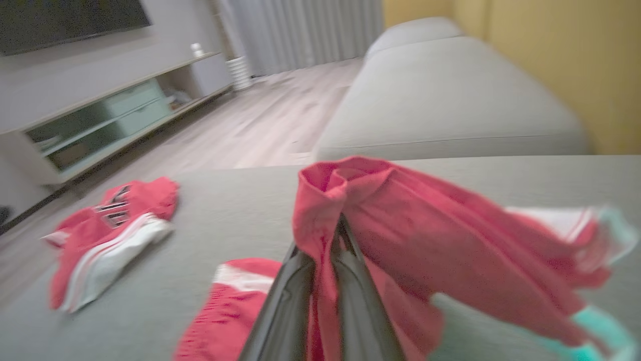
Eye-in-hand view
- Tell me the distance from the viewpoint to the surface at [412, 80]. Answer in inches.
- 29.4 inches
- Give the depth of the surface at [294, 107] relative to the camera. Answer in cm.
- 212.6 centimeters
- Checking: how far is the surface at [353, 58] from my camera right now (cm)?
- 335.8 centimeters
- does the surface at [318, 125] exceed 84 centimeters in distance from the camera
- yes
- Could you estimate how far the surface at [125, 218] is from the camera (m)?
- 0.395 meters
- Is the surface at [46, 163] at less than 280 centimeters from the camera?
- yes
